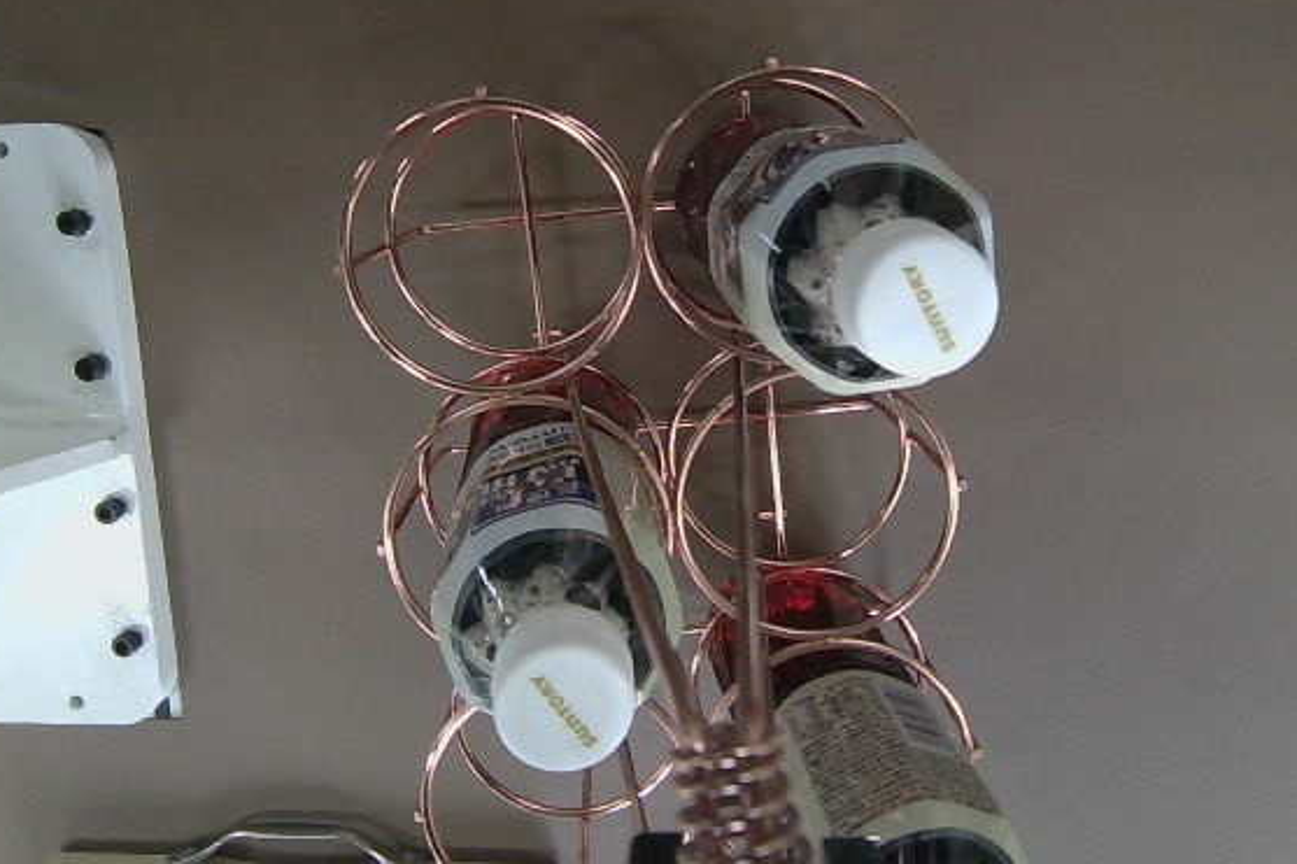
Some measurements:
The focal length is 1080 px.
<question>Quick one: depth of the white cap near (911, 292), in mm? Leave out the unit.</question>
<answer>231</answer>
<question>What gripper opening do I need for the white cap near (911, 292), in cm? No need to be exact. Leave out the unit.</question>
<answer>4</answer>
